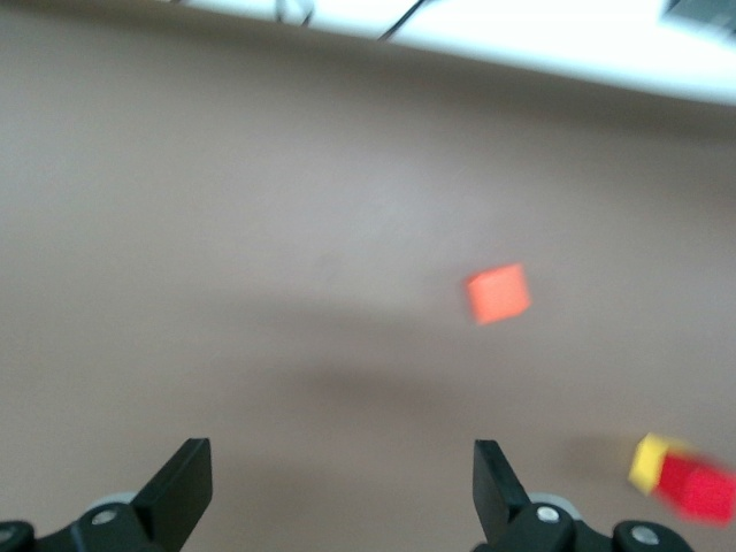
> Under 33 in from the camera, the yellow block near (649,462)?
Yes
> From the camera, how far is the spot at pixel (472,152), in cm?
The camera is 51.7 cm from the spot at pixel (472,152).
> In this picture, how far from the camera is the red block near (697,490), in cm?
Its depth is about 44.0 cm.
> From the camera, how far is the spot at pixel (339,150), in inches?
Estimated at 20.5 in.
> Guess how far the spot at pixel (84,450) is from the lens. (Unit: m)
It's about 0.550 m away.
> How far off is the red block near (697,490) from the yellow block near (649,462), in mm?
Just about 68 mm.
